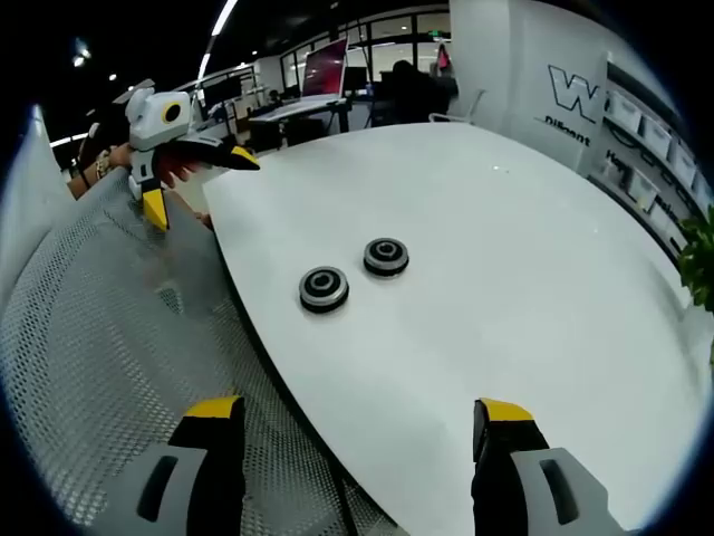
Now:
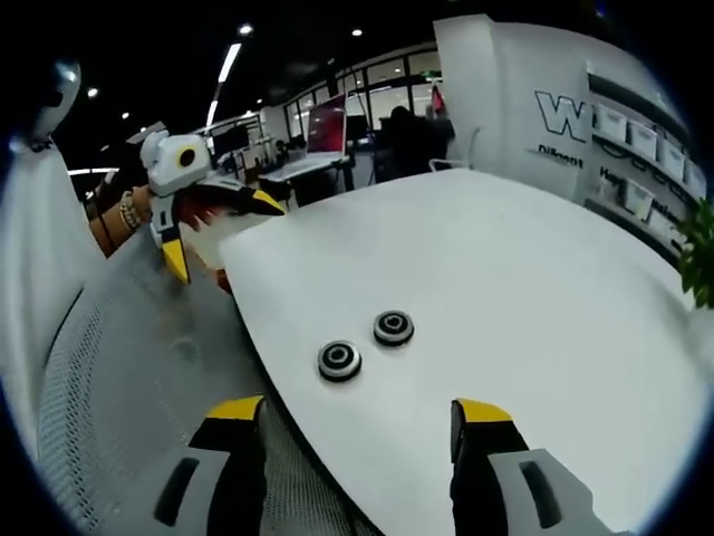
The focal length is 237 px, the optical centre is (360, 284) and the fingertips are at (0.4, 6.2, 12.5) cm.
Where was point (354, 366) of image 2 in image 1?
[340, 294]
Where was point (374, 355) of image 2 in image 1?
[363, 284]
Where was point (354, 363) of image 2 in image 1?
[340, 291]
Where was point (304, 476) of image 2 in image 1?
[283, 427]
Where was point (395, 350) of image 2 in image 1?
[386, 279]
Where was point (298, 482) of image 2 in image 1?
[278, 435]
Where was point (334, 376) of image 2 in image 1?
[316, 306]
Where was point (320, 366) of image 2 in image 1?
[302, 295]
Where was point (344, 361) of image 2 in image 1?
[329, 288]
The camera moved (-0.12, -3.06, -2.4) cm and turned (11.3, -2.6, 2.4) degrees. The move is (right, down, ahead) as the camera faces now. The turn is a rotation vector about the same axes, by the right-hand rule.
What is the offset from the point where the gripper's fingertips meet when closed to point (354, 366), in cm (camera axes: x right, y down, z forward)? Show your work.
Same point in image 1: (340, 294)
Lens distortion: too large to triangulate
Depth ~ 21.5 cm
Right of the camera ~ -0.5 cm
Down from the camera ~ 7.7 cm
From the fingertips = (right, down, depth) - fingertips = (-0.5, 7.7, 21.5) - (0.4, 6.2, 12.5) = (-0.9, 1.5, 9.0) cm
Would the fingertips close on that exact spot? no
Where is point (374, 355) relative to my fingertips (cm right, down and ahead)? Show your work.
Same point in image 1: (363, 284)
Lens distortion: too large to triangulate
Depth ~ 24.2 cm
Right of the camera ~ 1.5 cm
Down from the camera ~ 7.5 cm
From the fingertips = (right, down, depth) - fingertips = (1.5, 7.5, 24.2) - (0.4, 6.2, 12.5) = (1.1, 1.3, 11.7) cm
Would the fingertips close on that exact spot? no
